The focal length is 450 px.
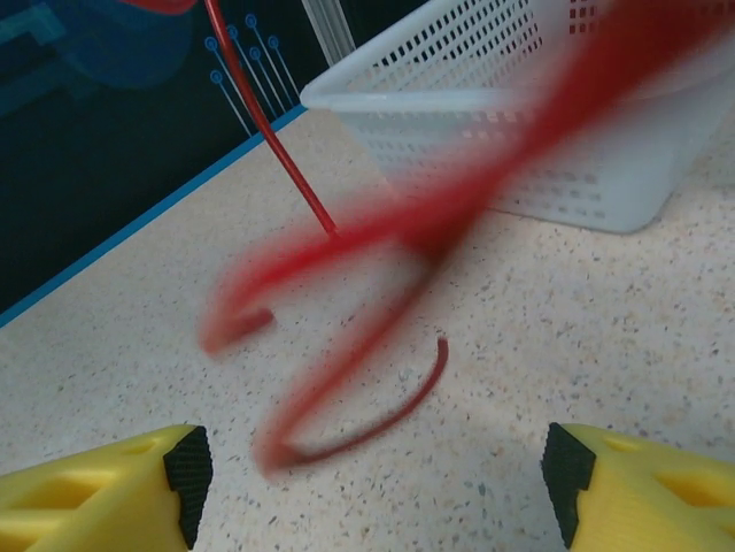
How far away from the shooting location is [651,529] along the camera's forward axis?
0.060 m

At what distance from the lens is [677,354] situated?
0.193 metres

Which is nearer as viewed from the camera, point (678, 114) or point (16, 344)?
point (678, 114)

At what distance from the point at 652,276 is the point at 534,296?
0.058 meters

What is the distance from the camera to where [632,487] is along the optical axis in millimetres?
65

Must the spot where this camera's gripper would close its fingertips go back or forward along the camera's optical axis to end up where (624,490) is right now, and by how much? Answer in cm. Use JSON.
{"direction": "back", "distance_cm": 2.7}

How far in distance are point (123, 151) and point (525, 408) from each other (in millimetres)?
601

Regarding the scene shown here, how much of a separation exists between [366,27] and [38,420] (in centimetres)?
66.6

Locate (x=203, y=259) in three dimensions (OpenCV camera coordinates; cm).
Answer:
(-15.8, -2.0, 43.0)

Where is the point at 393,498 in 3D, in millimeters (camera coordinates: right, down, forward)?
(10, 94, 192)

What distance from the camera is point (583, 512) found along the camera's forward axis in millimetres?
78

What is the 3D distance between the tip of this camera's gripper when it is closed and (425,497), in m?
0.113

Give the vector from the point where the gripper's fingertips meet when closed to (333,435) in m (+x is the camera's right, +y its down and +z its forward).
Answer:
(-0.019, 0.044, 0.135)

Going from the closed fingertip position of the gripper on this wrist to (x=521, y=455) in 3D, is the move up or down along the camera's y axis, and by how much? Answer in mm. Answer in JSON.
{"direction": "down", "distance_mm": 38}

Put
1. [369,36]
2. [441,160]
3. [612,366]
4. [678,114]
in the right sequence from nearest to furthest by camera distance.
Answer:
[678,114] < [612,366] < [441,160] < [369,36]

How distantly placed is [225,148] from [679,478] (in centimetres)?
70.4

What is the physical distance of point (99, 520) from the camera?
6.0 centimetres

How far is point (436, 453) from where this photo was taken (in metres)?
0.200

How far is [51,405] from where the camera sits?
341 mm

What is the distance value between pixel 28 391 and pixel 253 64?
0.528 meters

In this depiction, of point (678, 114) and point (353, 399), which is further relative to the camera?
point (353, 399)

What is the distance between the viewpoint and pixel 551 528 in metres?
0.163

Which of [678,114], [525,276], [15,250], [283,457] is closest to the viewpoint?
[678,114]

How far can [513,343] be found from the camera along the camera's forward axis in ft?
0.750

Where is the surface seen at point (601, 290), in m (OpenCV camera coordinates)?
(0.121, 0.005, 0.233)

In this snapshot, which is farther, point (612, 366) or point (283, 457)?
point (283, 457)

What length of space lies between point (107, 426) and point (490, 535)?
256mm
